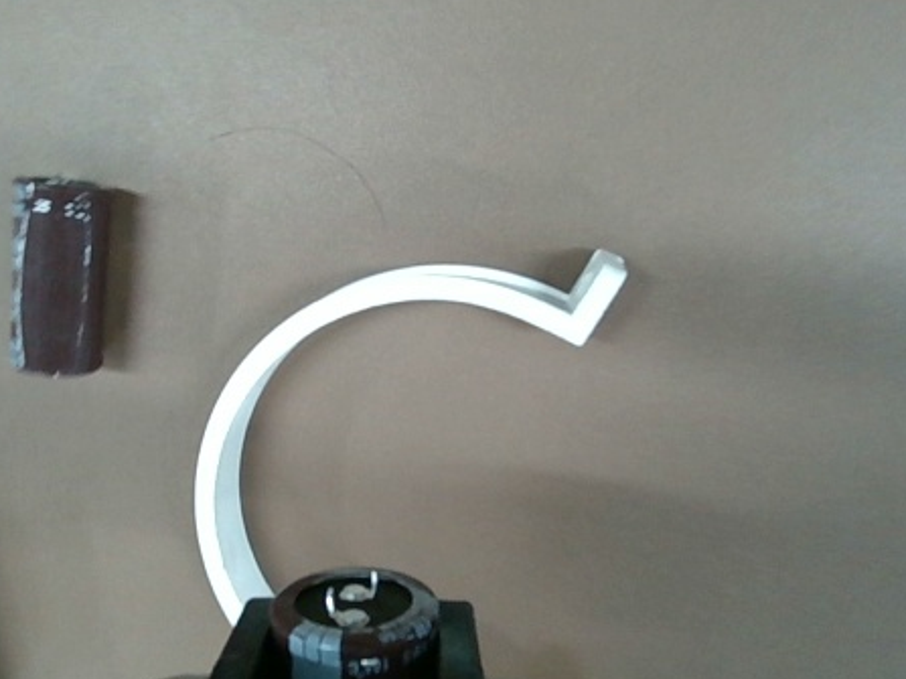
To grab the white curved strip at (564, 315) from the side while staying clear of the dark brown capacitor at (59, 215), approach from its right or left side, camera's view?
right
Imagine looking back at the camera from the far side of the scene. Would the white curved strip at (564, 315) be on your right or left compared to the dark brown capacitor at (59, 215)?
left
